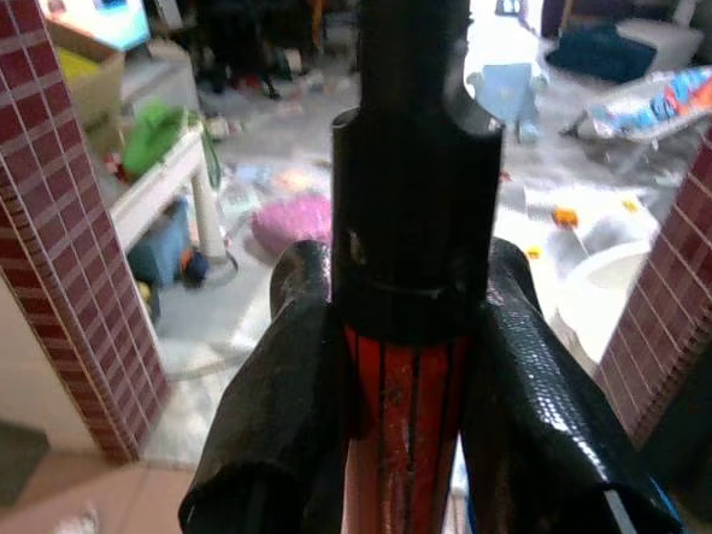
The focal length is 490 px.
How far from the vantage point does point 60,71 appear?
2.087 ft

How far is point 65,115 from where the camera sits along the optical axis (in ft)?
2.134

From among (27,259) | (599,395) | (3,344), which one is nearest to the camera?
(599,395)

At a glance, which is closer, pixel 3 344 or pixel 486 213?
pixel 486 213

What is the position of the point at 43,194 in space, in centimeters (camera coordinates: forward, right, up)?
(62.3, -39.4, 9.1)

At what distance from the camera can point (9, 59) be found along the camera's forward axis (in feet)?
1.822

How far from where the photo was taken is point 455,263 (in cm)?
6.3

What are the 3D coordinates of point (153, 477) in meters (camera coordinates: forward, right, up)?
(0.882, -0.359, -0.374)

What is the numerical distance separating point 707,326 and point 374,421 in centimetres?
68.6

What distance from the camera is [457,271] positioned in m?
0.064

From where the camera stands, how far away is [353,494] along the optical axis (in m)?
0.093

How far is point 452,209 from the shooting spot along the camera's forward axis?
0.196 ft

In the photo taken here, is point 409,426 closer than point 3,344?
Yes

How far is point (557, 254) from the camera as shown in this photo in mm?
1367

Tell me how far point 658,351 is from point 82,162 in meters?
0.864

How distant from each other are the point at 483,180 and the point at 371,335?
0.026 m

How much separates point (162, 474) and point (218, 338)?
0.328m

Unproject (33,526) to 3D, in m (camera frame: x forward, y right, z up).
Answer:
(0.821, -0.529, -0.424)

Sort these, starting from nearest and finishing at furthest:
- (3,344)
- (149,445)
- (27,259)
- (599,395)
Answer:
(599,395) < (27,259) < (3,344) < (149,445)

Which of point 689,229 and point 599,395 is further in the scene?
point 689,229

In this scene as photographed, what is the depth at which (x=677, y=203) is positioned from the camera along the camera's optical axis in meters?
0.670

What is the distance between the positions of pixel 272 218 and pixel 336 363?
129.7cm

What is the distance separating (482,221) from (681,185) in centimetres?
74.8
